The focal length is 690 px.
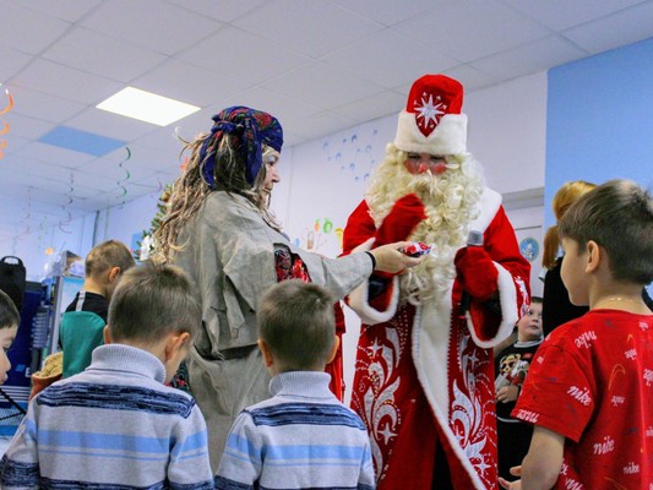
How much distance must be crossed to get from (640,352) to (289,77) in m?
3.92

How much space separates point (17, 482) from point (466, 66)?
3850 mm

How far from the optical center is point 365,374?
6.17ft

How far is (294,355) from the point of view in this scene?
4.77 feet

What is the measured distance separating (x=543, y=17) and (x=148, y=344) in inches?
124

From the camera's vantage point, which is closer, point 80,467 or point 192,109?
point 80,467

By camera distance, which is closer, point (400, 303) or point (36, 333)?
point (400, 303)

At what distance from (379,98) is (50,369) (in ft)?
10.3

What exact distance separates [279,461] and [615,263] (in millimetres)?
741

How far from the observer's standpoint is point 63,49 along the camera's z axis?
14.8 feet

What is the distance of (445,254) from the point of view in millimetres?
1879

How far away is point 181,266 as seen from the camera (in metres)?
1.71

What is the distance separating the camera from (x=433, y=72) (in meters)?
4.60

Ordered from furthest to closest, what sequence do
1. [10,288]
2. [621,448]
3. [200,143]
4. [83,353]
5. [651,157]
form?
[10,288] > [651,157] > [83,353] > [200,143] > [621,448]

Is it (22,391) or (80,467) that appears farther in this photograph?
(22,391)

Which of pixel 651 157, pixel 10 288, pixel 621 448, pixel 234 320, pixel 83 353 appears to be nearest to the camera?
pixel 621 448

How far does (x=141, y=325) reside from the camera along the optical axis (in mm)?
1377

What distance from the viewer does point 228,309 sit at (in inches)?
62.5

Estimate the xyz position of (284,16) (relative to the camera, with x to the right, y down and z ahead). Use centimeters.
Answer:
(-24, -130, 390)

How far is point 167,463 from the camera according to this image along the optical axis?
1.26m

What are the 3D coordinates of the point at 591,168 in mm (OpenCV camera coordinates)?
(1548, -448, 4045)

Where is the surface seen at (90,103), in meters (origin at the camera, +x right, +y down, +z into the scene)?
(-1.92, -1.15, 5.57)

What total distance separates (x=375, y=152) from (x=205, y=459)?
440 cm
